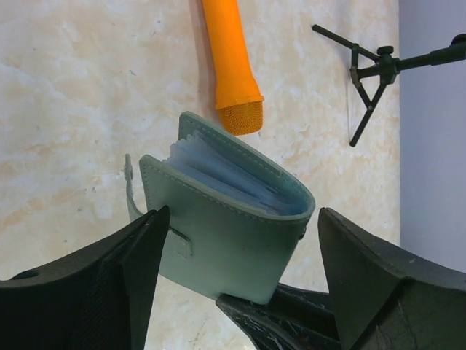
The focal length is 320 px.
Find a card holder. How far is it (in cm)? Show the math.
Pixel: (241, 205)
Opposite edges: (142, 176), (291, 253)
Size in the image = √((291 - 142)² + (253 - 176)²) = 168 px
Real size ≈ 7.4 cm
Distance = focal length × real size / size in the image = 320 × 7.4 / 168 = 14.1 cm
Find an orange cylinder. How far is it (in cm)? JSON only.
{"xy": [239, 96], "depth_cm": 29.8}
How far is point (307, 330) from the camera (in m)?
0.155
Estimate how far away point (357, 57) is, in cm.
45.2
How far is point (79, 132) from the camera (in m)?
0.249
